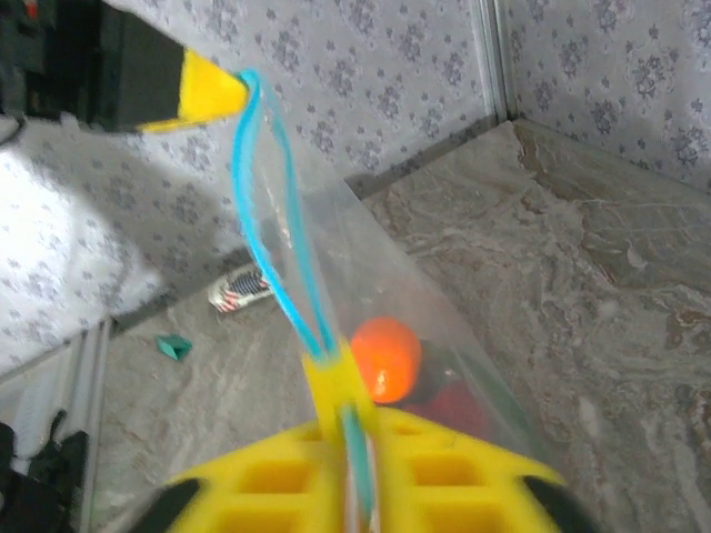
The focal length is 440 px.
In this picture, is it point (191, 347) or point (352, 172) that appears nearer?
point (191, 347)

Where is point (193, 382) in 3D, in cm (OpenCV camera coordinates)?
(-19.5, 13.8, 51.6)

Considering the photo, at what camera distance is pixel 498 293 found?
456 mm

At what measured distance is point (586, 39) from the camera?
521 millimetres

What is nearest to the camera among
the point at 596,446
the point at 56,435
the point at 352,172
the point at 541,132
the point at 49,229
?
the point at 596,446

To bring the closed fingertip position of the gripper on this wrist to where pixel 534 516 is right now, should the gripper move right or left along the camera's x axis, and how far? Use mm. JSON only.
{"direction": "right", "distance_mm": 21}

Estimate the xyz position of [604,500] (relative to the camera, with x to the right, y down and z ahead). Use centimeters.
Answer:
(17.2, 16.2, 29.8)

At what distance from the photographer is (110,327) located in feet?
2.20

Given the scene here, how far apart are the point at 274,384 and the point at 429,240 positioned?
0.26 metres

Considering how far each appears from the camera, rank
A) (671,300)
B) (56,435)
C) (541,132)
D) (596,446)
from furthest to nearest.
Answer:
1. (541,132)
2. (56,435)
3. (671,300)
4. (596,446)

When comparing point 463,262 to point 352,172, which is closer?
point 463,262

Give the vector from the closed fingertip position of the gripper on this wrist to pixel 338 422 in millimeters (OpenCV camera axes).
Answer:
(-5, -6, -10)

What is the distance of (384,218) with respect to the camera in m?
0.62

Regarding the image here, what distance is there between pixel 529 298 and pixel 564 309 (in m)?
0.04

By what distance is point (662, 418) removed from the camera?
32.1 centimetres

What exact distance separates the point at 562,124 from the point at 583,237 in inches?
9.81

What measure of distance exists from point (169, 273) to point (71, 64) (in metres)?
0.51

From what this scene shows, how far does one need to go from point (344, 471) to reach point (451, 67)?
2.338 ft

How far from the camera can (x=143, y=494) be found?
42.9cm

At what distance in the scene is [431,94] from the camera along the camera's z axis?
68.7 centimetres

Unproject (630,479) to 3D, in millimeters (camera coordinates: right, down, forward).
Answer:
(192, 149, 302)

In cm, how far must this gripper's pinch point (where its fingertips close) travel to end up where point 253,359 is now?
44.1

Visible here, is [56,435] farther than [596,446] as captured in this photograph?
Yes

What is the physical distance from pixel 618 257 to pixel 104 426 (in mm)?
606

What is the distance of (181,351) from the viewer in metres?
0.56

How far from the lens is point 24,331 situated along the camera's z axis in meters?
0.65

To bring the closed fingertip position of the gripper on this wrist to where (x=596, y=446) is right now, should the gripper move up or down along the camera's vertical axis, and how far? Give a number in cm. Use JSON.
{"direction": "down", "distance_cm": 10.0}
